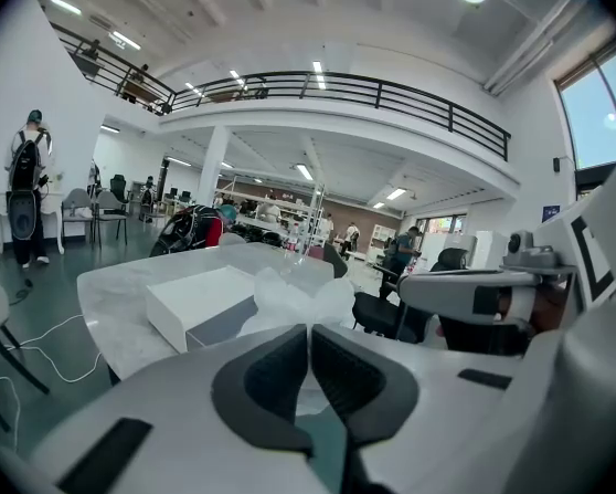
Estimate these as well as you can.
(1) Could you estimate how far the point at (321, 266) is from the camera in meters? Roughly is fine.
Solution: 1.1
(2) Could you estimate how far the point at (404, 150) is from the camera in meters? Roughly is fine.
Solution: 2.0
(3) Could you estimate how far the point at (266, 107) is from the camera in meters? Roughly is fine.
Solution: 2.2
(4) Could you estimate how far the point at (317, 121) is from the camera in meters? Roughly is fine.
Solution: 2.1
(5) Could you estimate how far the point at (172, 127) is from the camera in meters? Roughly is fine.
Solution: 2.7
